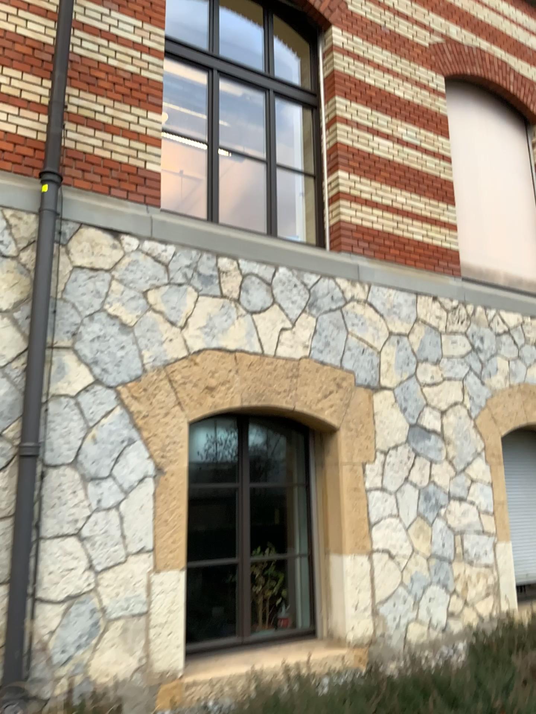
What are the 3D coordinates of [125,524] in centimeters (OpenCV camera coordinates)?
(-89, 110, 377)

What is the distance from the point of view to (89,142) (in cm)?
429

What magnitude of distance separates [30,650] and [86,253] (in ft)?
7.98

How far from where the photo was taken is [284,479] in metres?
4.95

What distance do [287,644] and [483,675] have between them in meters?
2.00

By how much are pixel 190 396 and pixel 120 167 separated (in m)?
1.77

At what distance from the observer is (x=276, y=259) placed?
485cm

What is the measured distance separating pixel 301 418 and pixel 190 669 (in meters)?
1.93

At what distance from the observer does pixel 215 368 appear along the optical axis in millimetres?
4332

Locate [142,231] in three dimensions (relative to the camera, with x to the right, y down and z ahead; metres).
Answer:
(-0.90, -0.85, 4.30)

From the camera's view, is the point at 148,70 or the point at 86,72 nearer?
the point at 86,72

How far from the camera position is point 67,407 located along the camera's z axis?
3.73 m

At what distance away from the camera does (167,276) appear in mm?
4312

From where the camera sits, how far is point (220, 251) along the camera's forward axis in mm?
4598

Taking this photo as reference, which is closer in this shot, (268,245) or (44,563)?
(44,563)

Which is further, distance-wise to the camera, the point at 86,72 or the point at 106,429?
the point at 86,72

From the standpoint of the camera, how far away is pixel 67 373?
3.78 m

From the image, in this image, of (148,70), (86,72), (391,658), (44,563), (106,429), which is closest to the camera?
(391,658)

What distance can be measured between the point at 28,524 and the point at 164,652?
118 centimetres

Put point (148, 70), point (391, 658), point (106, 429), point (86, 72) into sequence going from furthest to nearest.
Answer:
point (148, 70), point (86, 72), point (106, 429), point (391, 658)

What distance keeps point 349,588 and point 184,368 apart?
2125mm

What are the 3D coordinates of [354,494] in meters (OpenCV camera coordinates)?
(0.69, 1.14, 4.73)

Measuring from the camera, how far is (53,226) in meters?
3.96
